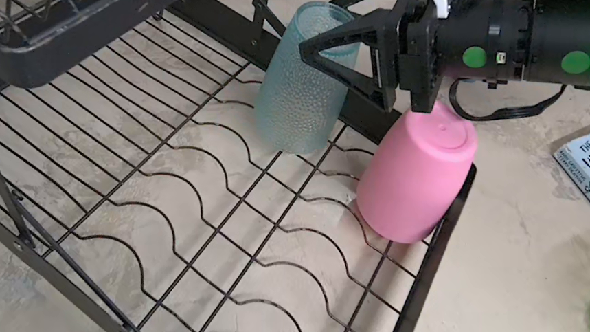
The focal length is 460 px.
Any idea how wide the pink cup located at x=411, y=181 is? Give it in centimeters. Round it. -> Approximately 7 cm
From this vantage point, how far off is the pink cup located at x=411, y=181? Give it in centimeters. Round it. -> Approximately 36 cm
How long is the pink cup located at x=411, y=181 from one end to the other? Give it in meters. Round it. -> Approximately 0.12 m
